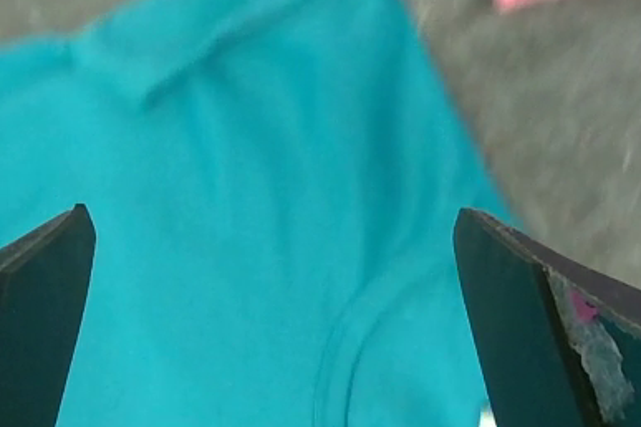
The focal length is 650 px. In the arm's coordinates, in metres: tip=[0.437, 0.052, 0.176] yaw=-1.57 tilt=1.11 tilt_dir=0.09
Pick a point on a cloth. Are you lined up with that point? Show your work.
Cloth: pixel (254, 129)
Going straight down, the gripper lands at: (342, 258)
Gap right in the image ≈ -0.041 m
Gap up in the image ≈ 0.063 m
Image right, in the arm's axes = (cos(yaw), sin(yaw)) = (cos(-1.57), sin(-1.57)) = (0.001, -1.000)
Image up, in the arm's axes = (-sin(yaw), cos(yaw)) = (1.000, 0.001)
Move = gap right × image right + gap up × image up = -0.041 × (0.001, -1.000) + 0.063 × (1.000, 0.001) = (0.063, 0.041) m
Target = tip + move = (0.437, 0.052) + (0.063, 0.041) = (0.500, 0.093) m
Distance to move = √(0.063² + 0.041²) = 0.075 m
Lined up (within 0.02 m)? 0.075 ≥ 0.02, so no
